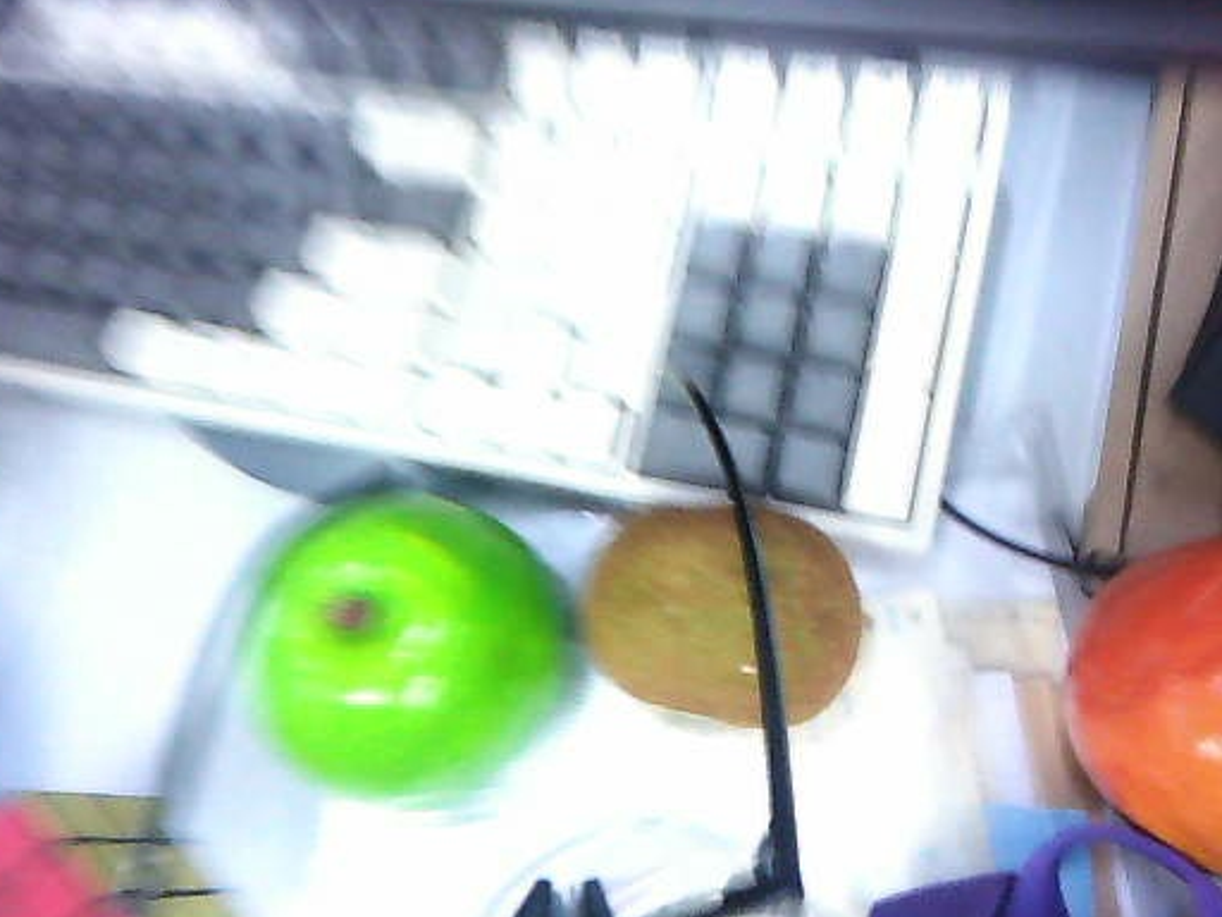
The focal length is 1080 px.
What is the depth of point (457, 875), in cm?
29.3
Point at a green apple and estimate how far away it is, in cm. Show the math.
Location: (404, 638)
Endpoints: (247, 645), (566, 645)
Size in the image = 566 - 247 = 319 px
Real size ≈ 7.7 cm
Distance = focal length · real size / size in the image = 1080 · 7.7 / 319 = 26.1 cm
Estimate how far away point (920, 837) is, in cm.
27.7
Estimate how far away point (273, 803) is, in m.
0.310
